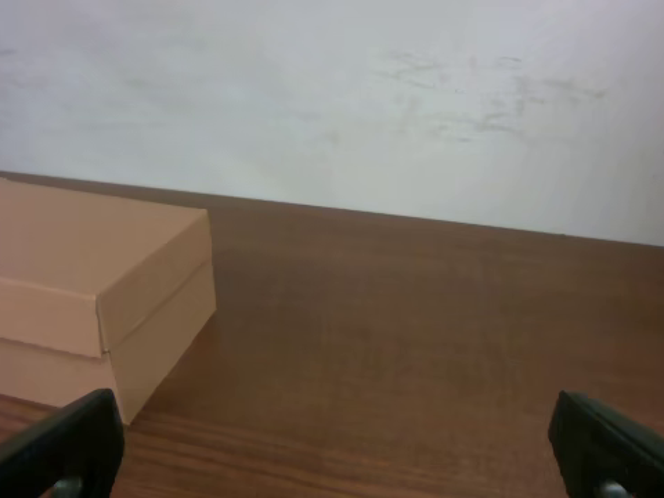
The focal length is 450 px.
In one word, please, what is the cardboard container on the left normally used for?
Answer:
Storage
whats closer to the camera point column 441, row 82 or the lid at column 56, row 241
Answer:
The lid at column 56, row 241.
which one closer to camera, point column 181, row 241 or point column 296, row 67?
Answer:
Point column 181, row 241.
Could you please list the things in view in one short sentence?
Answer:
There is a box on a brown wooden surface, a pale wall behind it, and two dark gripper fingers at the lower edges.
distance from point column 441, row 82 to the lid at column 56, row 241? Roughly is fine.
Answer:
438 mm.
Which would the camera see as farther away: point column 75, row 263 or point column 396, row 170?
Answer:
Point column 396, row 170.
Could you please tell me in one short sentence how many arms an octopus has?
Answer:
An octopus has eight arms.
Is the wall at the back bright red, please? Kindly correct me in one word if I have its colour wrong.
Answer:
White
